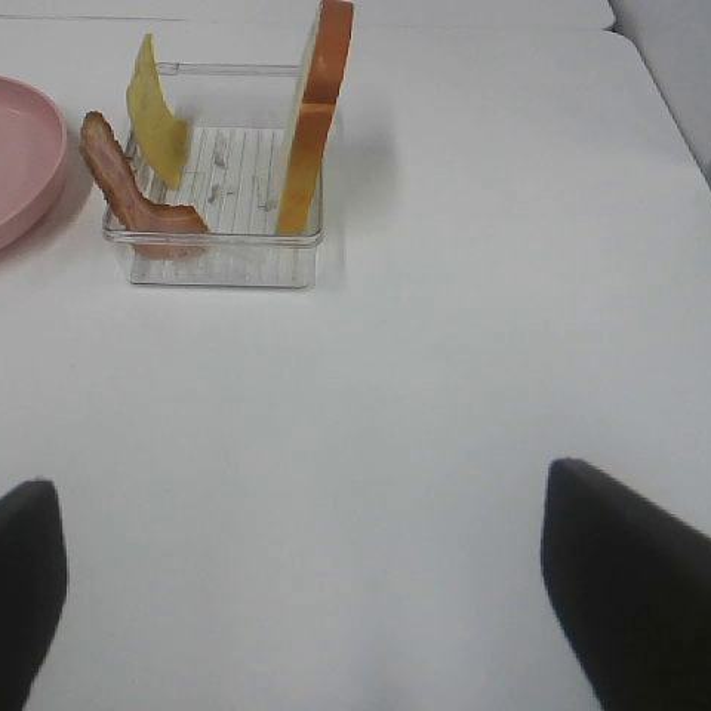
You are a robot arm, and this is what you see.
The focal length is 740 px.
Compute the depth of the bacon in camera coordinates. In mm, please. Leave out the unit.
459
How far do the fingertips need to slide left or right to match up with the bacon? In mm, please.
83 left
